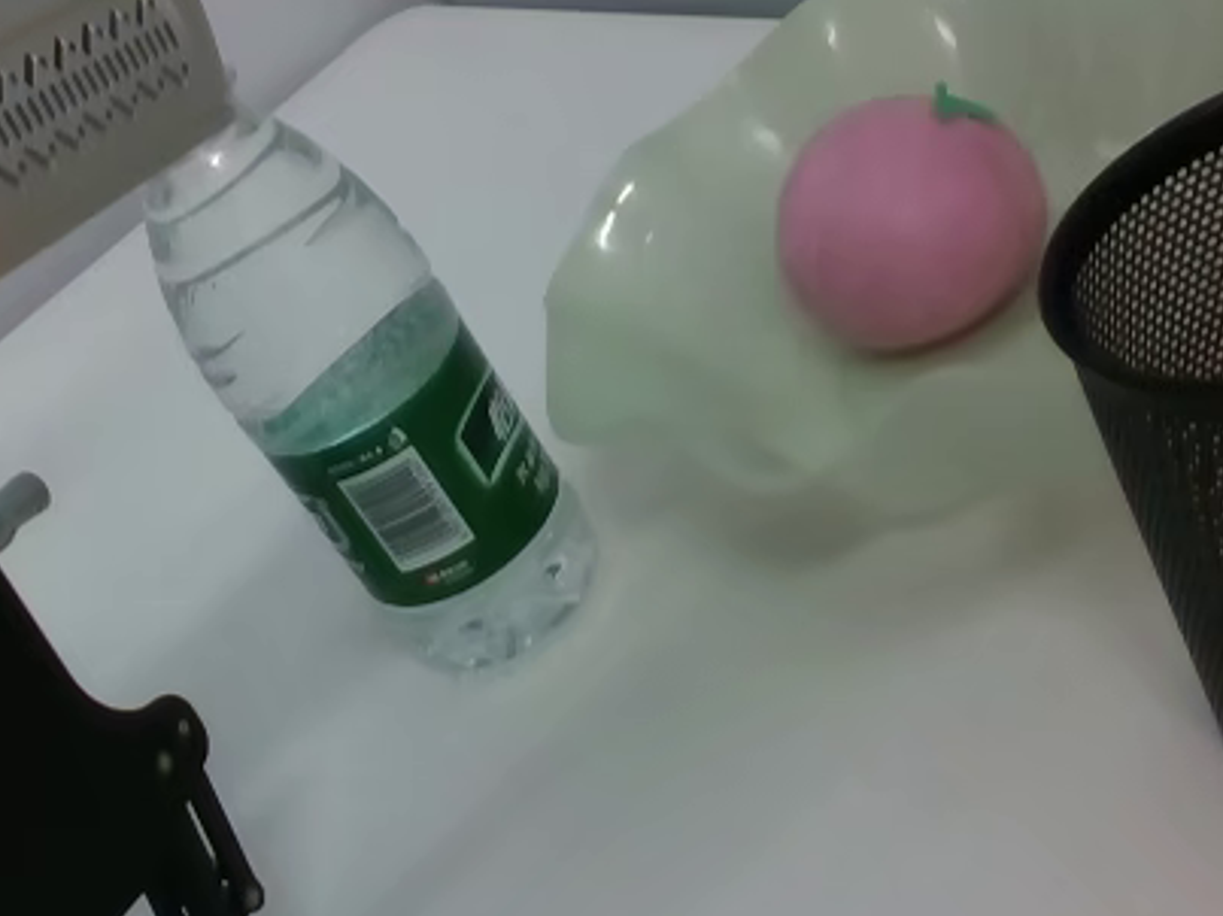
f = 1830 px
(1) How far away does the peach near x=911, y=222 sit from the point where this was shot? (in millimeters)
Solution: The depth is 443 mm.
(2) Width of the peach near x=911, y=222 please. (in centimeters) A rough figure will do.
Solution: That'd be about 6 cm.
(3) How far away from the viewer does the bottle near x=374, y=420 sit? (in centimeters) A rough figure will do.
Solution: 43 cm from the camera.
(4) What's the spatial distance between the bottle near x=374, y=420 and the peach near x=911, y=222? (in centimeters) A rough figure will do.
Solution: Estimated: 14 cm.
